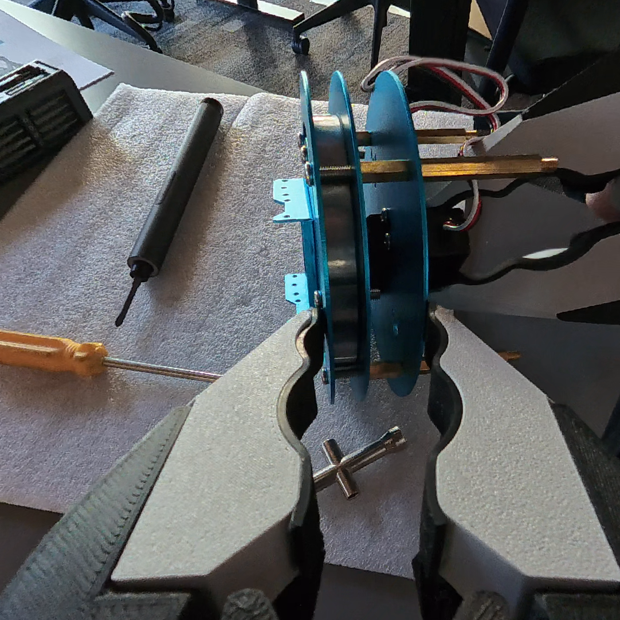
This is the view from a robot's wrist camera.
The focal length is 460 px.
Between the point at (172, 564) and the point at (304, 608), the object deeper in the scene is the point at (304, 608).
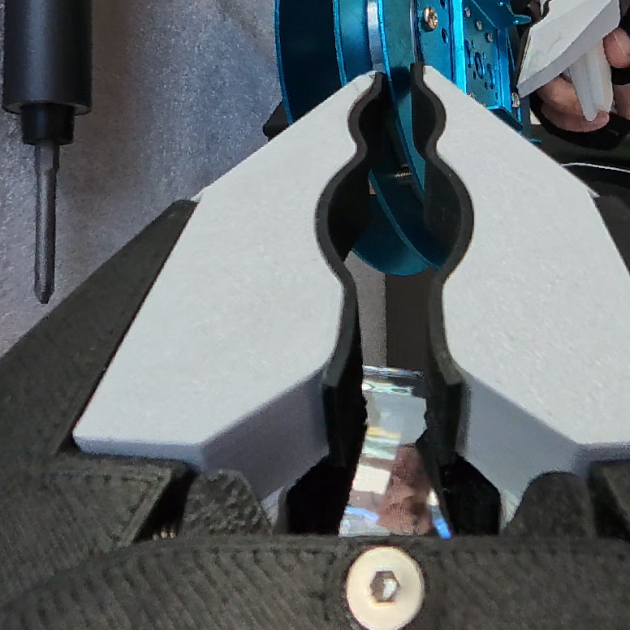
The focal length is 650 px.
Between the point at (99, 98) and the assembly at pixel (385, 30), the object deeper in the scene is the point at (99, 98).
